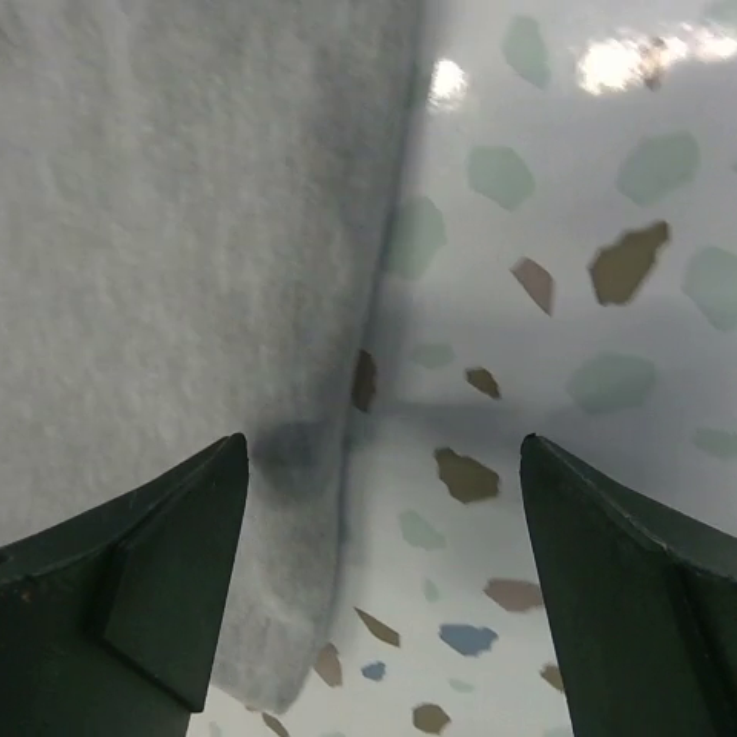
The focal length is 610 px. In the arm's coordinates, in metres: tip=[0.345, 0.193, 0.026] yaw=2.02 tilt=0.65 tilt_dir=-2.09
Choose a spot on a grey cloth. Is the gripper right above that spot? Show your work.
Grey cloth: at (138, 191)
Where the gripper would land: (409, 423)
Gap right in the picture ≈ -0.076 m
Gap up in the picture ≈ 0.060 m
Picture right, in the arm's axes = (cos(yaw), sin(yaw)) = (cos(2.02), sin(2.02)) = (-0.434, 0.901)
Picture up, in the arm's axes = (-sin(yaw), cos(yaw)) = (-0.901, -0.434)
Move = gap right * picture right + gap up * picture up = -0.076 * (-0.434, 0.901) + 0.060 * (-0.901, -0.434) = (-0.021, -0.095) m
New position = tip + move = (0.345, 0.193) + (-0.021, -0.095) = (0.324, 0.098) m
Length of the move = sqrt((-0.021)^2 + (-0.095)^2) = 0.097 m
Lined up (within 0.02 m)? 0.097 >= 0.02, so no
